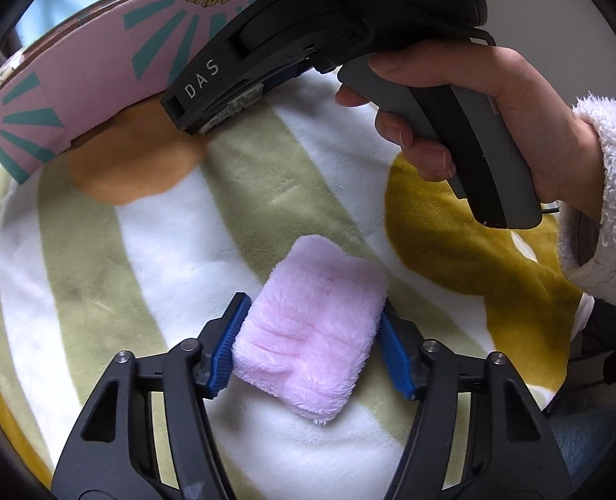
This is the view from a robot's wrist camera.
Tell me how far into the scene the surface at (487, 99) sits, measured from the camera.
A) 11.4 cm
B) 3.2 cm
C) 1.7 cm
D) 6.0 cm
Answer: D
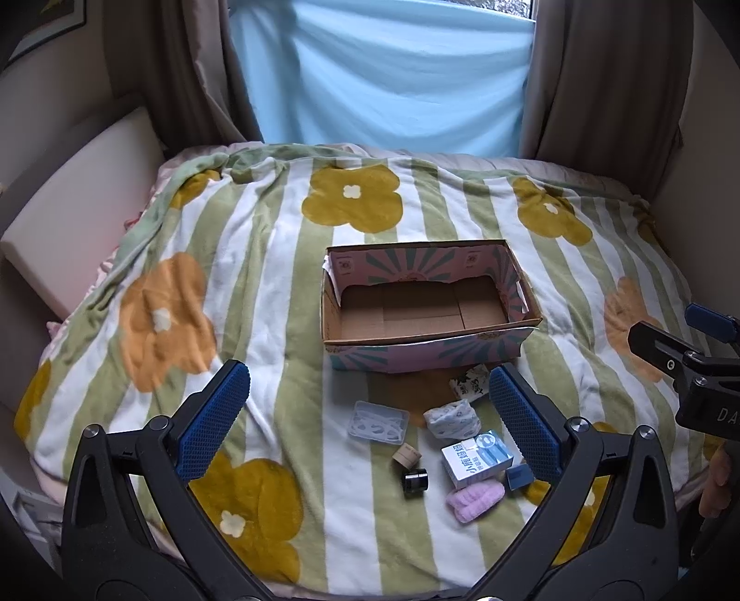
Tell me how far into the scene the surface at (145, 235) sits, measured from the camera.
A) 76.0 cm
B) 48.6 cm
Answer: B
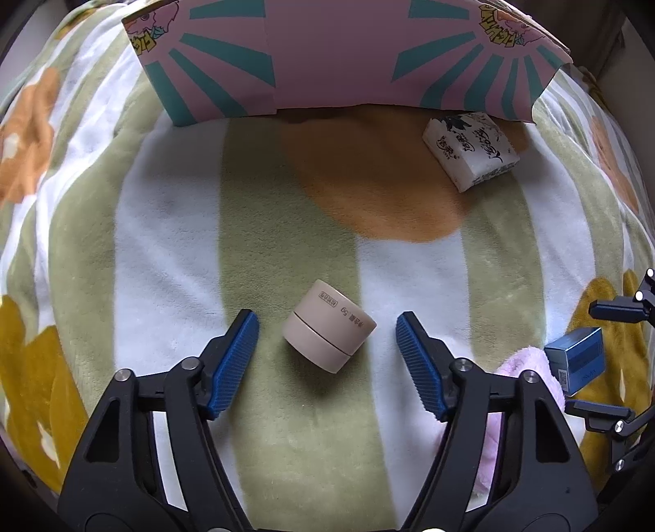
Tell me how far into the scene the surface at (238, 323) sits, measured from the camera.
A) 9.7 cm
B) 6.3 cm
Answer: A
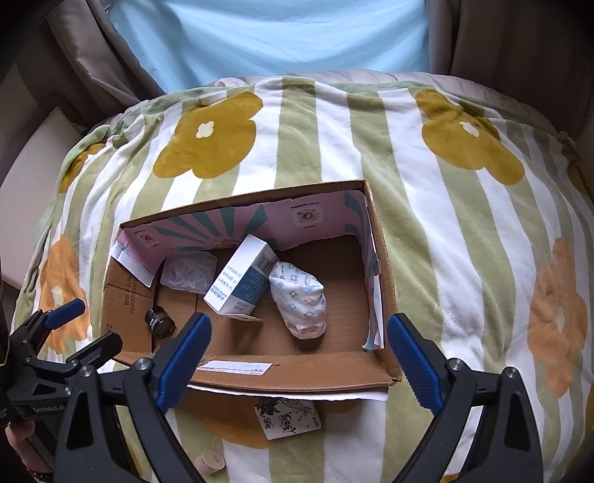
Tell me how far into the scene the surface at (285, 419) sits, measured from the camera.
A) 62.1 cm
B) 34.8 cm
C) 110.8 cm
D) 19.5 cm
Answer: D
